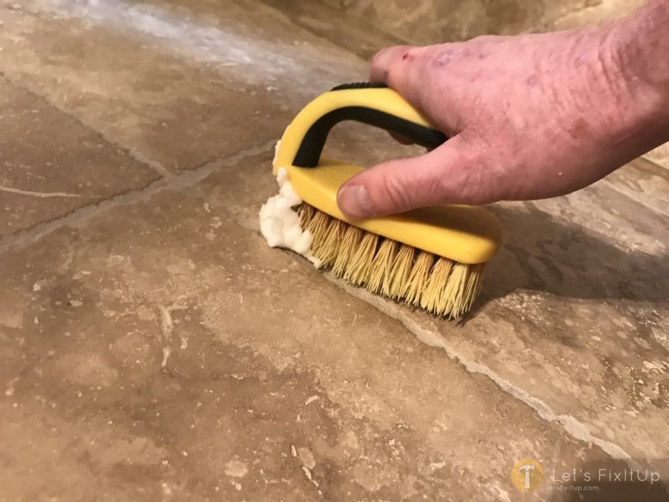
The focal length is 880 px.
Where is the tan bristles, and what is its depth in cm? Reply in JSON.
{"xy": [391, 267], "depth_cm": 50.8}
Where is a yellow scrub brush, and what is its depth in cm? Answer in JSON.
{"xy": [391, 242], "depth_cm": 50.5}
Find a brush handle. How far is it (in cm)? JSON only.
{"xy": [358, 110], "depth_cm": 49.6}
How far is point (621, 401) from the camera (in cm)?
48.5
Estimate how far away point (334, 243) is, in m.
0.519
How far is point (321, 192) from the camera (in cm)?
50.7
